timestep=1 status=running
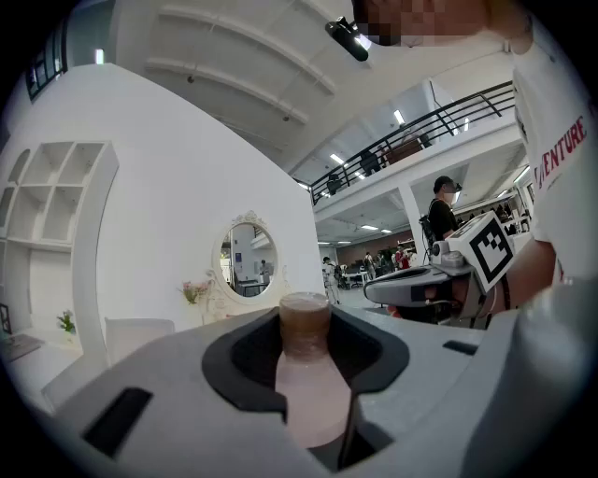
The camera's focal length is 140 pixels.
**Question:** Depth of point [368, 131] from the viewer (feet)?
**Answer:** Estimated at 12.3 ft.

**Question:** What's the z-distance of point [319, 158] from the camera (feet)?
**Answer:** The camera is 15.6 ft from point [319, 158].

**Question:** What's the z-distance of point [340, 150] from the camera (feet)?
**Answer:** Depth: 14.7 ft.

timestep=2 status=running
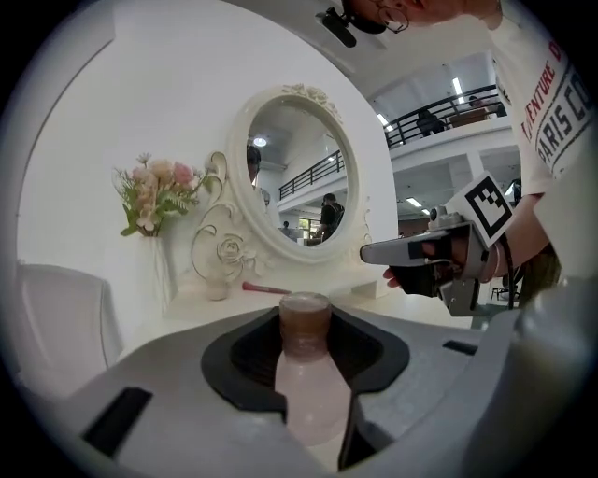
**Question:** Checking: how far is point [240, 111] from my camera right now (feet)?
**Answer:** 1.0 ft from the camera.

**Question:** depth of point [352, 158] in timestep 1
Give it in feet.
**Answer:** That's 11.3 ft.

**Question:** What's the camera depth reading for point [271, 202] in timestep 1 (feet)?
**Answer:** It's 4.4 ft away.

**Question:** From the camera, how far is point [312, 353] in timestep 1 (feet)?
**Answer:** About 0.3 ft from the camera.

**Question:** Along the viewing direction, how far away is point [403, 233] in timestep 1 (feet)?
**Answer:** Looks like 17.5 ft.

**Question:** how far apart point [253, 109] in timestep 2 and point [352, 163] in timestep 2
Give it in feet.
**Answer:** Just about 1.5 ft.

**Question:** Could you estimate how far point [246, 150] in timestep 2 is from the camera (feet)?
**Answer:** I'd estimate 1.1 ft.

